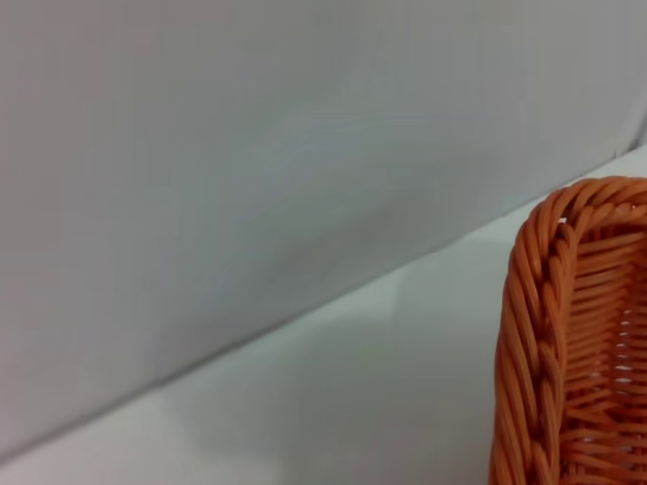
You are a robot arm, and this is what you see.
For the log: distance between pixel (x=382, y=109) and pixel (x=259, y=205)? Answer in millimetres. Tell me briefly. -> 48 mm
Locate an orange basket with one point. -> (x=596, y=352)
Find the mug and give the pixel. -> I don't see a mug.
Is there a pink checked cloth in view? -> no
